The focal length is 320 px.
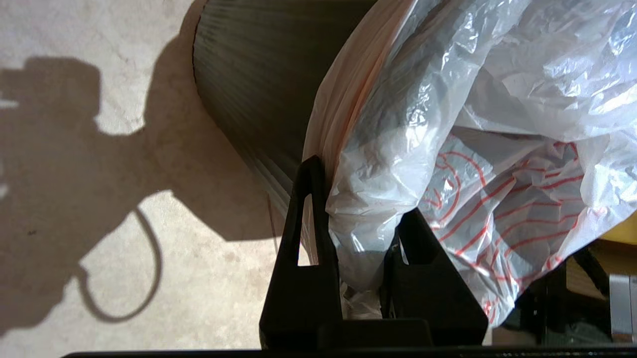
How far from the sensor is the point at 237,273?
407 mm

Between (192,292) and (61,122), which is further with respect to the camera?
(192,292)

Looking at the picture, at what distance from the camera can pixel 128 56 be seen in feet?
1.029

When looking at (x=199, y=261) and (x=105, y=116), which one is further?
(x=199, y=261)

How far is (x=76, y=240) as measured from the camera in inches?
12.35

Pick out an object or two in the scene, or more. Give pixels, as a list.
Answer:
- bin (249, 84)
- new bag (378, 163)

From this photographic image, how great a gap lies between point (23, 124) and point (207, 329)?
28.7 centimetres

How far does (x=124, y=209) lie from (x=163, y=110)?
10.9cm

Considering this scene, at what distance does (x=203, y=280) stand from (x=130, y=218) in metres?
0.111

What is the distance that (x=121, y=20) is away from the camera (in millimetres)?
306

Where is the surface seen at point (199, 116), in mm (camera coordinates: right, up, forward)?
(-130, 72, 357)

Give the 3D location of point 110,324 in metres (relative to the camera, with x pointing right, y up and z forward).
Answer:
(-0.219, -0.151, 0.340)

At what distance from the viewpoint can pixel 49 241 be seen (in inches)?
11.93

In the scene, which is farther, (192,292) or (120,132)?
(192,292)

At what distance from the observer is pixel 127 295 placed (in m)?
0.345

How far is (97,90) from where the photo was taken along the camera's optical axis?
1.000 ft

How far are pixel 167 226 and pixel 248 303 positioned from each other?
147 mm

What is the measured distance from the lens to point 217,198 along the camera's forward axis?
1.248 ft
